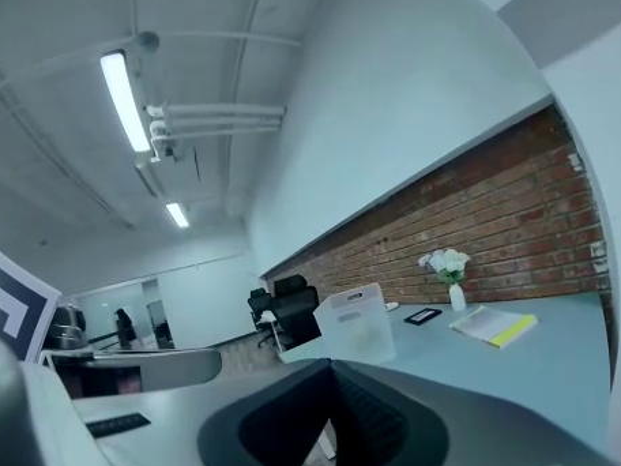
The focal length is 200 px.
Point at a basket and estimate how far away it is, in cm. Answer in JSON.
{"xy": [356, 323], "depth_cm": 64.8}
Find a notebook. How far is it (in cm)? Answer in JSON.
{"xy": [495, 326], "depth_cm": 55.5}
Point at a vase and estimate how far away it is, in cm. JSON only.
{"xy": [456, 296], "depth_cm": 84.7}
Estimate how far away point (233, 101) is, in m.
1.700
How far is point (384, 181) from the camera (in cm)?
103.2
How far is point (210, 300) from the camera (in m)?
4.132
